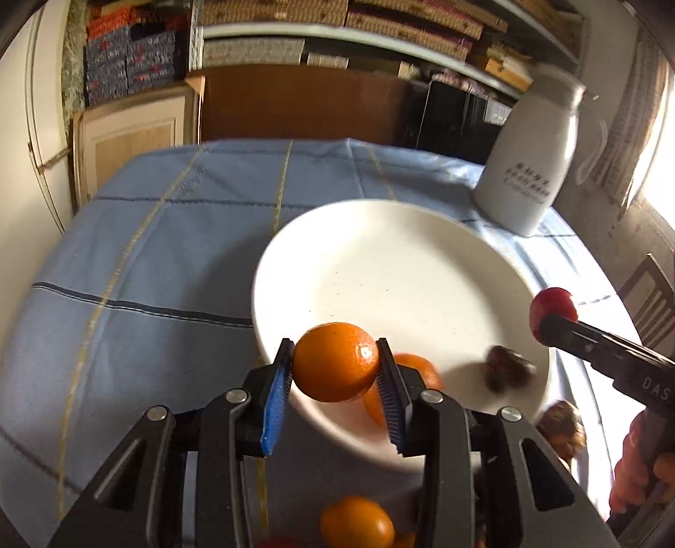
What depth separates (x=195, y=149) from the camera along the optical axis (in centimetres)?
39.8

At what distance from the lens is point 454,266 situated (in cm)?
26.7

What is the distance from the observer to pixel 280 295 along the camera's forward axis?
0.616ft

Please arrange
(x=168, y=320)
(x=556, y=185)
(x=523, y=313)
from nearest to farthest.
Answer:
(x=168, y=320) → (x=523, y=313) → (x=556, y=185)

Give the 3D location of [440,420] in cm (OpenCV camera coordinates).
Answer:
(3.0, 4.2, 6.4)

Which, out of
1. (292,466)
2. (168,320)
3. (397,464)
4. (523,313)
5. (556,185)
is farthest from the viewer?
(556,185)

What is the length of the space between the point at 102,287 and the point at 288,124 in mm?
932

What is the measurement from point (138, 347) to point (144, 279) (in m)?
0.07

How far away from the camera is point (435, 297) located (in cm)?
23.3

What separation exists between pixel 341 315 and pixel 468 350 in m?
0.11

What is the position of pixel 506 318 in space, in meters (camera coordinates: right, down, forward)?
(0.164, 0.042, 0.221)

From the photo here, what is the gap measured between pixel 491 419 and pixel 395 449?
0.220ft

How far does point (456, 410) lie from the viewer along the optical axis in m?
0.07

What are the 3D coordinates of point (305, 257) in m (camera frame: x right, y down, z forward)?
(-0.027, -0.014, 0.223)

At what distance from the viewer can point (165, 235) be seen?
24.0 centimetres

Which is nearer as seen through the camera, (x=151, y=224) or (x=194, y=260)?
(x=194, y=260)

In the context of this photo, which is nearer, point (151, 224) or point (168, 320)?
point (168, 320)

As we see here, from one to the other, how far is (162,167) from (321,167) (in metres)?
0.26

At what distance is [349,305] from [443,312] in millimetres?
85

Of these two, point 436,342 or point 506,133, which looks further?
point 506,133

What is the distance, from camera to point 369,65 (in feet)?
2.80

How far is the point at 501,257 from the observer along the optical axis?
0.816 feet

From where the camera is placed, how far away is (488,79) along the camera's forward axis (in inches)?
33.38
